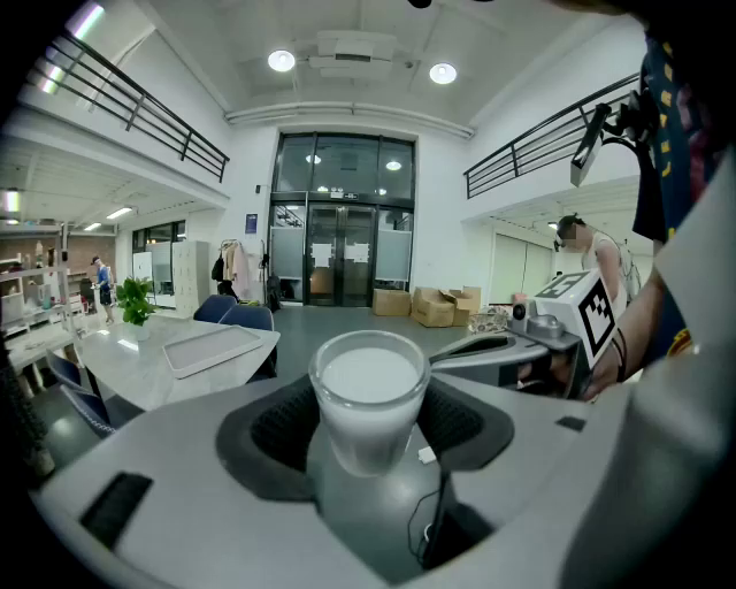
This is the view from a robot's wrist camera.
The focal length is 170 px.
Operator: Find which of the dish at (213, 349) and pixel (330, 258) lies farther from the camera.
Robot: pixel (330, 258)
